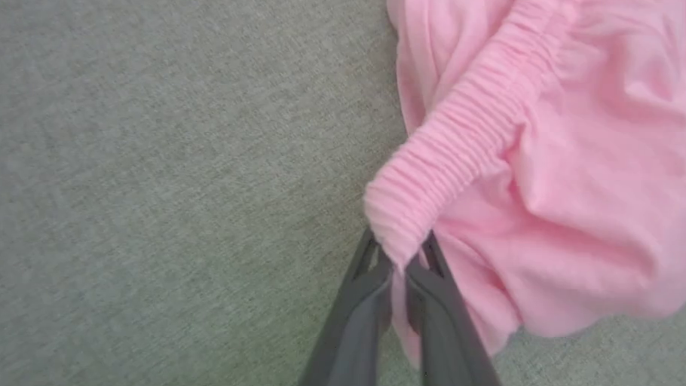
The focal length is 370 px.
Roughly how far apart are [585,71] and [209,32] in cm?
13.8

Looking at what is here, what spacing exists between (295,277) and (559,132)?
0.100m

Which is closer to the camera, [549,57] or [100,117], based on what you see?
[549,57]

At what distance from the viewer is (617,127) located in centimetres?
10.7

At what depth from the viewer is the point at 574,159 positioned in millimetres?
106

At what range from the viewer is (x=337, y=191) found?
0.446ft

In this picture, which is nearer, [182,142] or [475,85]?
[475,85]

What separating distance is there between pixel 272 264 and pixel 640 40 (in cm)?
14.0

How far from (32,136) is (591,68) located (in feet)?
0.630

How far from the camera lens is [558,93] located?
0.113 meters

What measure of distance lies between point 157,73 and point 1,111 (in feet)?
0.182

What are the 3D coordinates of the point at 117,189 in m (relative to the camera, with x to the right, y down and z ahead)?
(-0.077, -0.001, 0.133)

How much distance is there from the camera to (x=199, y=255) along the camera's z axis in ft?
0.424

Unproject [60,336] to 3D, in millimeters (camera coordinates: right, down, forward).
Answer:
(-90, 46, 123)

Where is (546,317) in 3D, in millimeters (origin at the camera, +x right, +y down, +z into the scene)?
(63, 39, 107)

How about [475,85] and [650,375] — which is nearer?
[475,85]

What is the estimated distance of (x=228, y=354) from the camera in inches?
4.86

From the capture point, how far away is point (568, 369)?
0.130 meters

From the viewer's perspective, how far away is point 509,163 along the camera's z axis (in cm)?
11.0

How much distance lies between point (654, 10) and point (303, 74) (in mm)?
125

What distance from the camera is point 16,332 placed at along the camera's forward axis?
4.83 inches
